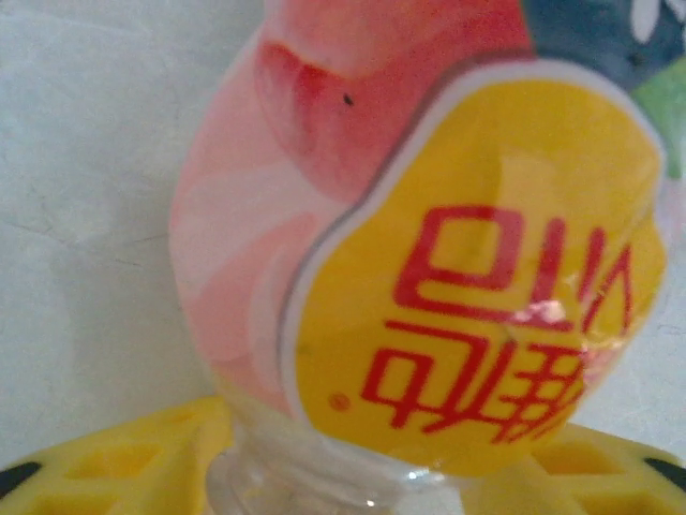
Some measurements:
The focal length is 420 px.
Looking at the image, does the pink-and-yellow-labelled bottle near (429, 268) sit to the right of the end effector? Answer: yes
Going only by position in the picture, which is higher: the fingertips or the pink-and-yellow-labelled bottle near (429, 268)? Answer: the pink-and-yellow-labelled bottle near (429, 268)
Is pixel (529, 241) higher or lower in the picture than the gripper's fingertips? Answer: higher
